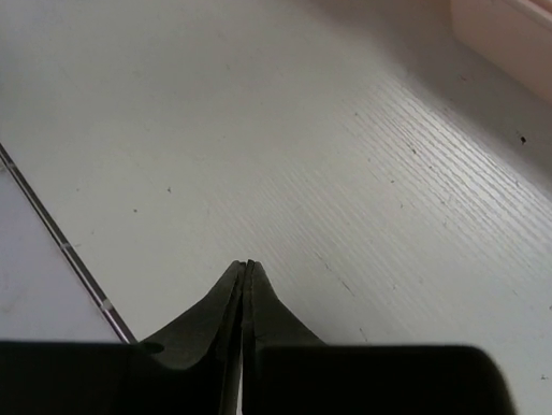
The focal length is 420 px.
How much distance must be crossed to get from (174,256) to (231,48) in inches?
6.31

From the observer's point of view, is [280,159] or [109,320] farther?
[109,320]

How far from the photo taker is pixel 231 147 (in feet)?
1.013

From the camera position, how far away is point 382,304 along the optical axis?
0.271 metres

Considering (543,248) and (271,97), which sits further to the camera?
(271,97)

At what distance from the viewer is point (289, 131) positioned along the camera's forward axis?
296 millimetres

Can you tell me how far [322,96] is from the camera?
11.42 inches

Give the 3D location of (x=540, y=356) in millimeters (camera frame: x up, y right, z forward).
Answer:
(-86, 154, 243)

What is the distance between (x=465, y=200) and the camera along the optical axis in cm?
26.0

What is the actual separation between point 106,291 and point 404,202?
24.0cm

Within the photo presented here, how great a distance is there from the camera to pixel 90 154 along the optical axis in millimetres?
348

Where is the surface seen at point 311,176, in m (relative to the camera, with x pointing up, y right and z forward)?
(0.021, 0.024, 0.289)

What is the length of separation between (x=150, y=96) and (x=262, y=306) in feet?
0.905

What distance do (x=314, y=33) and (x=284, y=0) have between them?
0.035 metres

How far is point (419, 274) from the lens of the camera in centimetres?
26.5

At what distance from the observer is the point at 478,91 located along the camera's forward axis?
0.855 ft

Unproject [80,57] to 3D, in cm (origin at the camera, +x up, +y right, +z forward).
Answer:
(12.7, -16.7, 35.6)

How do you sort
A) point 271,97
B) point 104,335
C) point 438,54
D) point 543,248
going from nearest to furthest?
1. point 543,248
2. point 438,54
3. point 271,97
4. point 104,335

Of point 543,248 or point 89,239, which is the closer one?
point 543,248

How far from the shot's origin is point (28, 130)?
37.0 centimetres

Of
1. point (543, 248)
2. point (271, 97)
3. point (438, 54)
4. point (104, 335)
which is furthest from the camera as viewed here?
point (104, 335)

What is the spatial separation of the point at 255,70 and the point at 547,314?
244 mm

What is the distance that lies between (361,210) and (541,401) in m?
0.153
